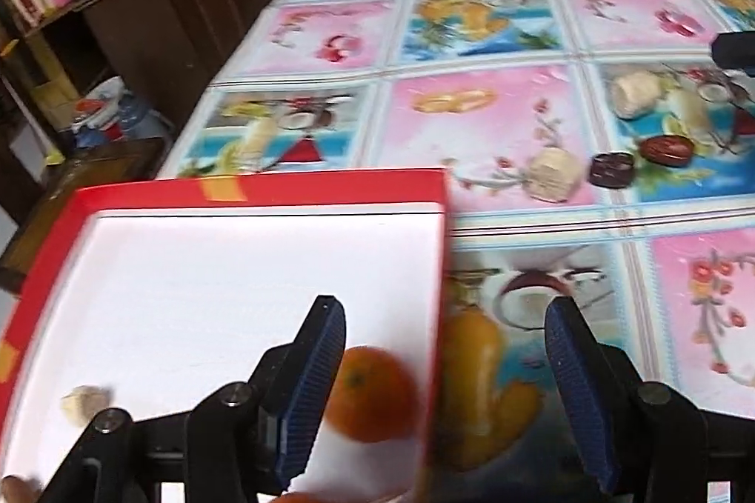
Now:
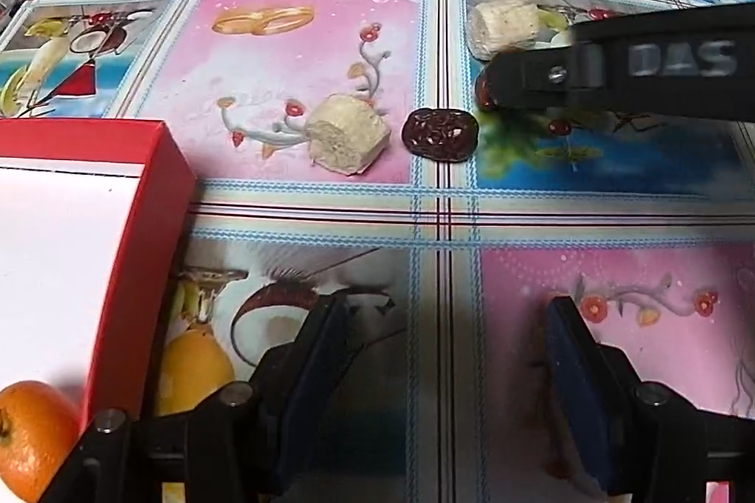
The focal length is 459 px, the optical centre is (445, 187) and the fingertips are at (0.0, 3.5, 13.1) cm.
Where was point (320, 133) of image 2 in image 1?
[540, 175]
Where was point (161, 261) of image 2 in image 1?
[448, 263]
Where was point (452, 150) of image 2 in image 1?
[624, 179]
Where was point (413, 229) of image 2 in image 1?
[605, 231]
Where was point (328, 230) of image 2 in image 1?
[551, 237]
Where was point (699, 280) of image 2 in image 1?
out of view
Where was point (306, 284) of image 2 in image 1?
[544, 272]
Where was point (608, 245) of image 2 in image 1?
[728, 229]
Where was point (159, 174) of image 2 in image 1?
[446, 208]
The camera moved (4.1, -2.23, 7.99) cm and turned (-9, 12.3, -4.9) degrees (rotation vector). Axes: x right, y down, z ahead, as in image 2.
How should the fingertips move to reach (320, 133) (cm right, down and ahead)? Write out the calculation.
Same point in image 1: (540, 175)
Lens distortion: small
Corrected for the turn = (540, 175) rotated by (9, -12.3, 4.9) degrees = (445, 107)
Disparity in x = 445 − 320 = 125 px
Pixels from centre = 445 − 445 = 0 px
Depth = (focal length × move right − pixels from centre × move ahead) ÷ disparity = (459 × 4.1 − 0 × 7.99) ÷ 125 = (1881.9 − 0) ÷ 125 = 1881.9 ÷ 125 = 15.1 cm
Right of the camera = (x − centre x) × depth ÷ focal length = (320 − 445) × 15.1 ÷ 459 = -4.1 cm
Down from the camera = (y − centre y) × depth ÷ focal length = (133 − 187) × 15.1 ÷ 459 = -1.8 cm
Offset = (right, down, depth) − fingertips = (-4.1, -1.8, 15.1) − (0.0, 3.5, 13.1) = (-4.1, -5.3, 2.0) cm
Between the fingers? no
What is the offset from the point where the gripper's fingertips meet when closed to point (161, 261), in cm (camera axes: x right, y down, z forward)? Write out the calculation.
Same point in image 1: (448, 263)
Lens distortion: too large to triangulate
Estimated depth ≈ 11.5 cm
Right of the camera ≈ -8.4 cm
Down from the camera ≈ 2.2 cm
Offset = (right, down, depth) − fingertips = (-8.4, 2.2, 11.5) − (0.0, 3.5, 13.1) = (-8.4, -1.3, -1.6) cm
Between the fingers? no
